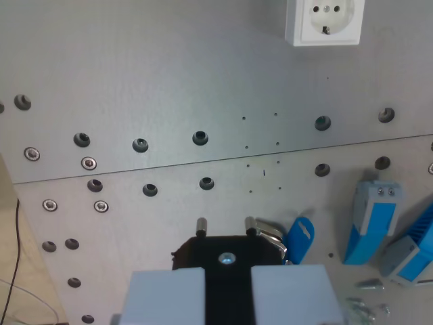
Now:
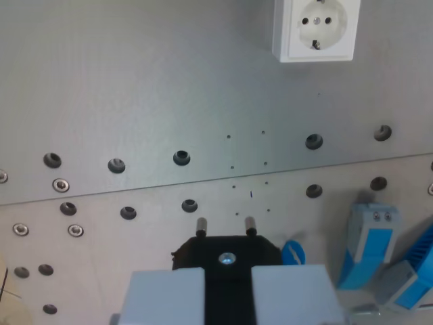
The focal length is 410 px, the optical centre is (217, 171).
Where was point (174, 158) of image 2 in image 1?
[193, 139]
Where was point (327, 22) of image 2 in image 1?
[335, 10]
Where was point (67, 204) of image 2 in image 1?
[93, 182]
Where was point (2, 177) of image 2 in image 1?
[34, 155]
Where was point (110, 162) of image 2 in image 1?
[134, 142]
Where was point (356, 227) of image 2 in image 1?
[362, 203]
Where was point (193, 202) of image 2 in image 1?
[210, 180]
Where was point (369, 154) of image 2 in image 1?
[374, 135]
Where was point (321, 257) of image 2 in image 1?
[328, 232]
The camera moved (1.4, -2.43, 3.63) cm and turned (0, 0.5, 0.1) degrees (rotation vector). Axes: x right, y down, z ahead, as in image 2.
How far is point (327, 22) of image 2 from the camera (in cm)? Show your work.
Match in image 1: (335, 10)
Lens distortion: small
Corrected for the turn = (335, 10) rotated by (0, -0.5, -0.1) degrees = (331, 10)
Shift in y = 10 - 22 = -12 px
Pixels from centre = 10 - 171 = -161 px
Depth = (focal length · move down - pixels from centre · move ahead) / shift = (410 · (-2.43) - (-161) · 3.63) / (-12) = (-996.3 - (-584.43)) / (-12) = -411.87 / (-12) = 34.3 cm
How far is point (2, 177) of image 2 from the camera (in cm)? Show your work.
Match in image 1: (34, 155)
Lens distortion: small
Corrected for the turn = (34, 155) rotated by (0, -0.5, -0.1) degrees = (30, 155)
Shift in x = 30 - 2 = 28 px
Pixels from centre = 30 - 217 = -187 px
Depth = (focal length · move right - pixels from centre · move ahead) / shift = (410 · 1.4 - (-187) · 3.63) / 28 = (574 - (-678.81)) / 28 = 1252.81 / 28 = 44.7 cm
